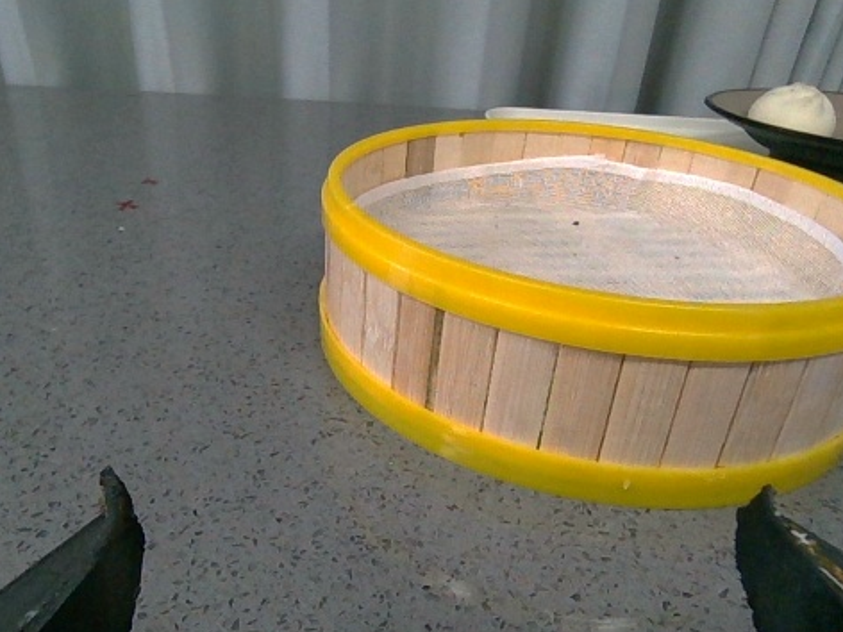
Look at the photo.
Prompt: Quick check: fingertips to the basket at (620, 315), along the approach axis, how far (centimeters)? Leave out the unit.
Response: 9.1

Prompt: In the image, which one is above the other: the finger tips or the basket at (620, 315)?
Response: The basket at (620, 315).

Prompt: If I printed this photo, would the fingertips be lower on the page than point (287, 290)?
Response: Yes.

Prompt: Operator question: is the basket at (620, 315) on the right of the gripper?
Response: Yes.

